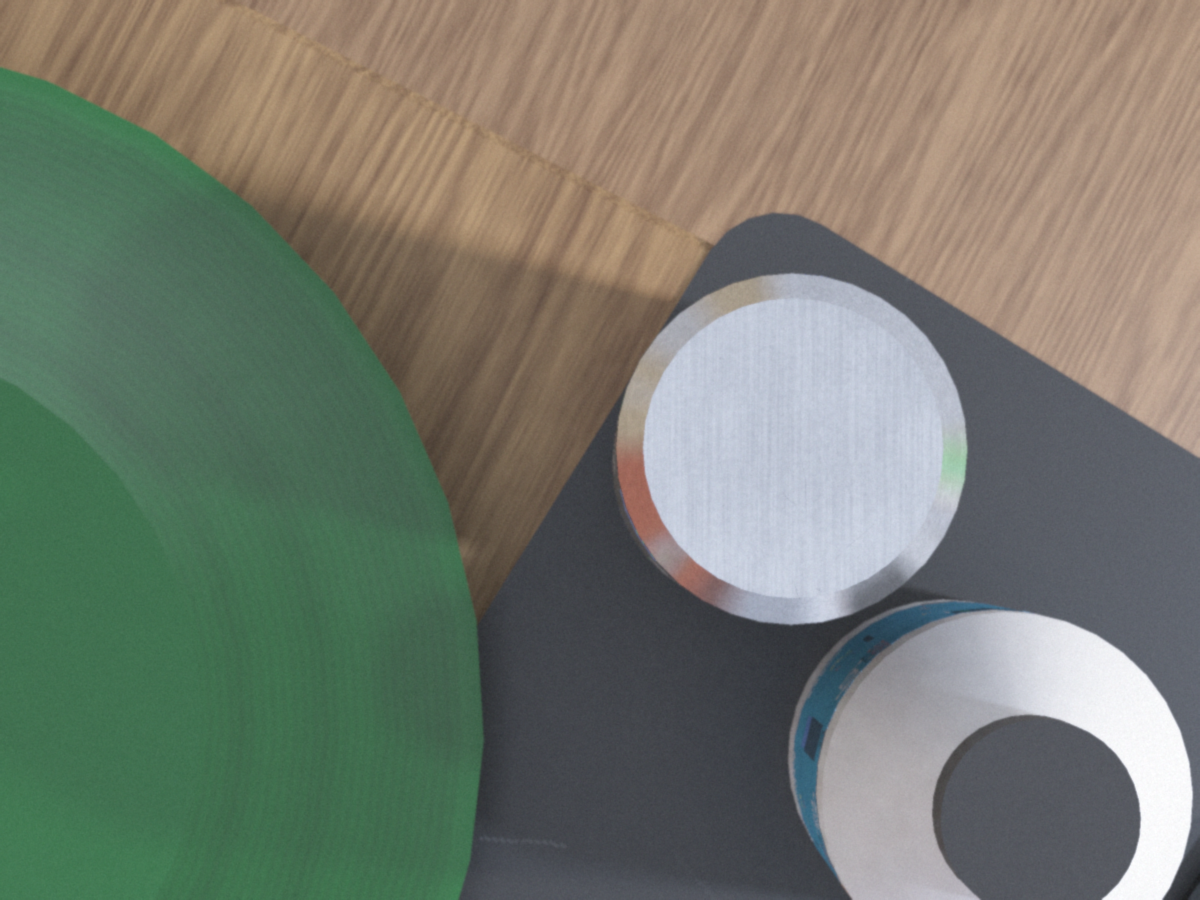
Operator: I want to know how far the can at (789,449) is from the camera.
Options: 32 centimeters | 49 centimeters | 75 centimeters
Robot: 49 centimeters
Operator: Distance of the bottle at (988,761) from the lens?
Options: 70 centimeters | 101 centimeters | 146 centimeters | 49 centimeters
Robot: 49 centimeters
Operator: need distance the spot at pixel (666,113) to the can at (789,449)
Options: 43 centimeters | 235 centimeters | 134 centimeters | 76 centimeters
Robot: 76 centimeters
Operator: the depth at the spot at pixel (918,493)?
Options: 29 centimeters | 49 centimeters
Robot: 49 centimeters
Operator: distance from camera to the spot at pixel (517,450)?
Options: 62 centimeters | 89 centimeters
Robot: 62 centimeters
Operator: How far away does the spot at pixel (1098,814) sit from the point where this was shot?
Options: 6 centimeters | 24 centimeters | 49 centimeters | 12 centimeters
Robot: 49 centimeters
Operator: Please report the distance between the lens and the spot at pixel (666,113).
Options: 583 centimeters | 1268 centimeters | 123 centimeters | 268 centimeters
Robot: 123 centimeters
